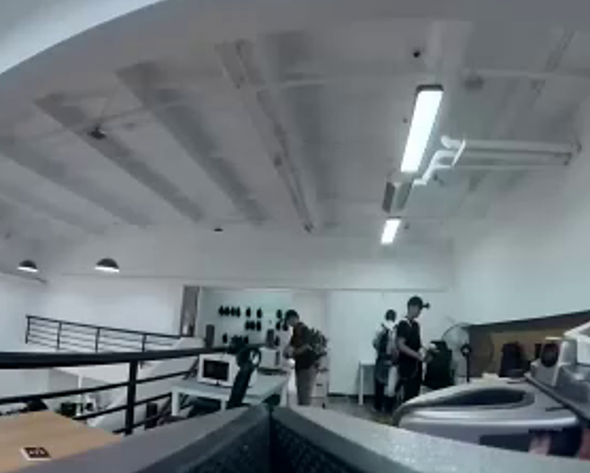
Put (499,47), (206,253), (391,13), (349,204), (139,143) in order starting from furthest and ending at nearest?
(206,253) → (349,204) → (139,143) → (499,47) → (391,13)

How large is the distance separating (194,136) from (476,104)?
3252mm

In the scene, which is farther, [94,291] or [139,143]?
[94,291]

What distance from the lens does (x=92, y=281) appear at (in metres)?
6.660

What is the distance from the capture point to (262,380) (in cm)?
293.4

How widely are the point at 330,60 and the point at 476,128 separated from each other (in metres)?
1.612

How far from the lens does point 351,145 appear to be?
149.57 inches

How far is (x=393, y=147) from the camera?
12.199 ft

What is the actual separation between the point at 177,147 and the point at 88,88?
150.8 centimetres

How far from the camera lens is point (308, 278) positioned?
618.0 centimetres

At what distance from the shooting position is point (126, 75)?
2.746 metres

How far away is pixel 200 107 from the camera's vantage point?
11.234ft

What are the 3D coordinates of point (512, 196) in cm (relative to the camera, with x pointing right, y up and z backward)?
(273.4, 52.3, -367.0)

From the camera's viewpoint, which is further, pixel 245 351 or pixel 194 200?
pixel 194 200

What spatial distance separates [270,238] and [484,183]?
4.028 meters

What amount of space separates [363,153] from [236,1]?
3291 mm

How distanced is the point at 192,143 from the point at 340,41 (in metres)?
2.394

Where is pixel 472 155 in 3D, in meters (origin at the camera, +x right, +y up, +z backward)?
(1.553, 0.710, -2.626)

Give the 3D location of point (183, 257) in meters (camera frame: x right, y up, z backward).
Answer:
(-2.402, -0.451, -6.636)

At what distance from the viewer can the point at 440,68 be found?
2326 millimetres

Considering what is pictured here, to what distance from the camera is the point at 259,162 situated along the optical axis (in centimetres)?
459.3

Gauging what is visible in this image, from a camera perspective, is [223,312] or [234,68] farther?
[223,312]

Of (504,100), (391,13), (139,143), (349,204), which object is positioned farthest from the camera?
(349,204)
